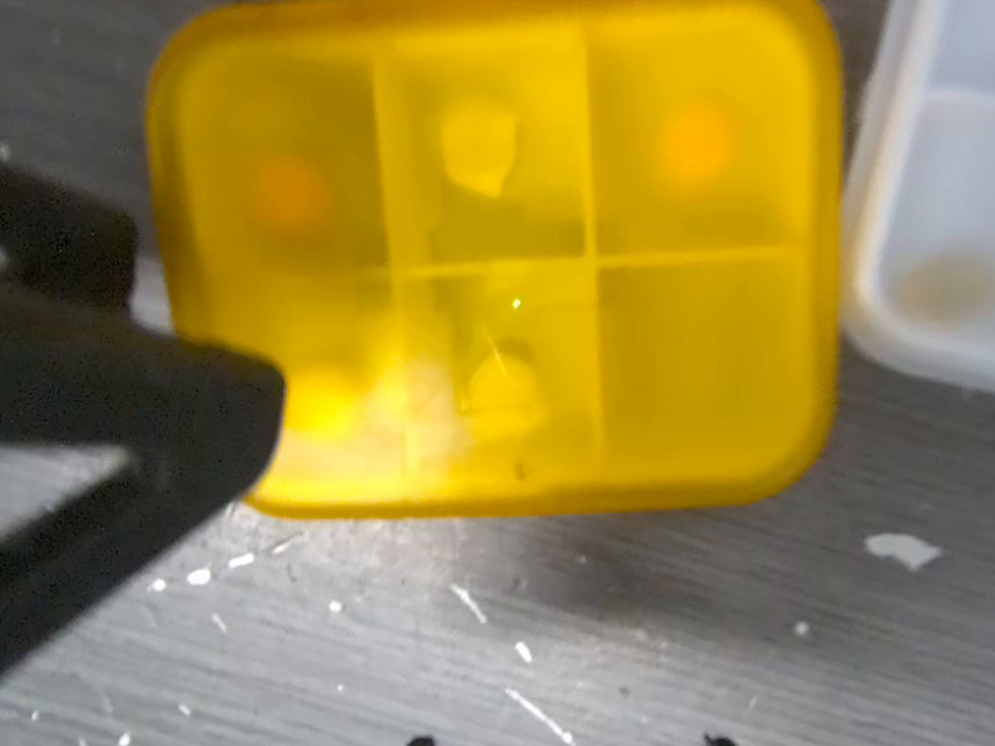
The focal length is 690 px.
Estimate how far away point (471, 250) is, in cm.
9.1
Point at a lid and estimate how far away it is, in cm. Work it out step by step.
Pixel: (499, 193)
Edge pixels: (166, 269), (836, 228)
Size in pixels = √((836 − 166)² + (269 − 228)²) = 671 px
Actual size ≈ 9.0 cm
Depth = focal length × actual size / size in pixels = 690 × 9.0 / 671 = 9.3 cm
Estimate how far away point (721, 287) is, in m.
0.090
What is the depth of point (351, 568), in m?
0.127
